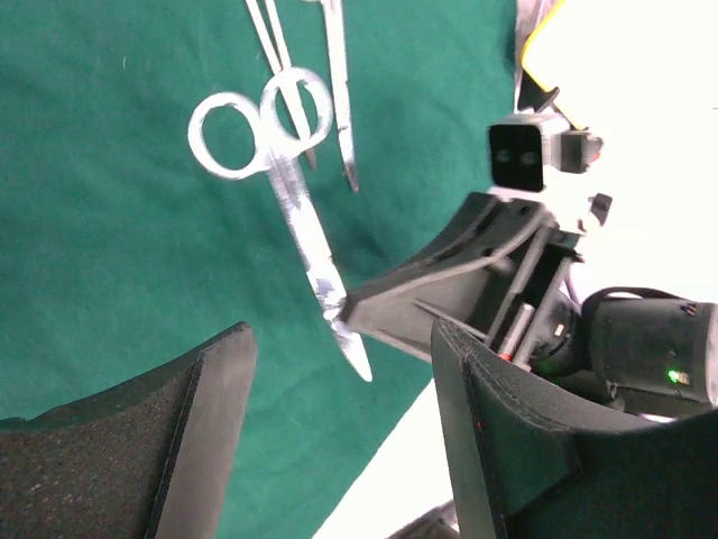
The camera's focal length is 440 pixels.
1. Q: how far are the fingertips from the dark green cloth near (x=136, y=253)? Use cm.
~10.5 cm
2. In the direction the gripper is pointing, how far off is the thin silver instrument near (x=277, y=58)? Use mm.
~139 mm
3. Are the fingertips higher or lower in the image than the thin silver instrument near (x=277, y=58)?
lower
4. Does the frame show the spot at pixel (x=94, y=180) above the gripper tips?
yes
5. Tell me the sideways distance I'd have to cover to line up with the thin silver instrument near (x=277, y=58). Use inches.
left: 1.3 in
